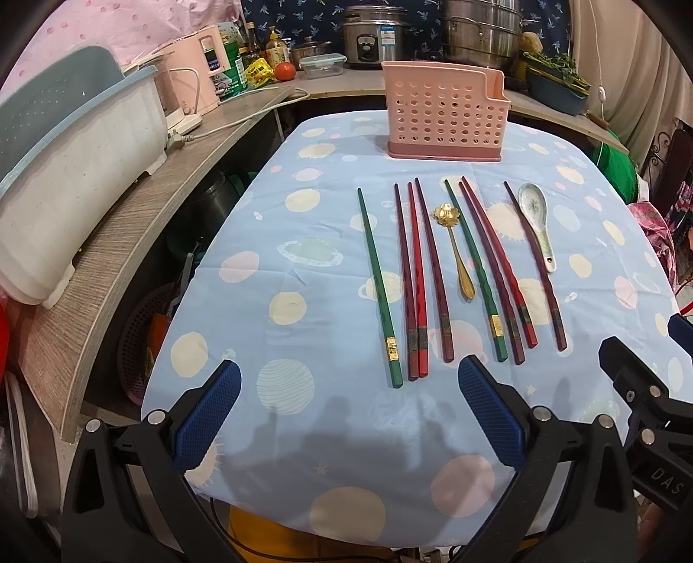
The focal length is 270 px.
Q: From the viewpoint of this shot, is the spot at (250,282) under 50 cm away?
A: yes
Q: Please tell me the depth of the spot at (417,284) as seen from the camera.
A: 22.9 cm
Q: depth of the spot at (558,363)
A: 16.6 cm
Q: Guess how far the spot at (451,281) is from the lens.
A: 23.0 cm
Q: How far would I have to move to get from the spot at (412,165) to the spot at (451,281) in a straight line?
A: 20.5 cm
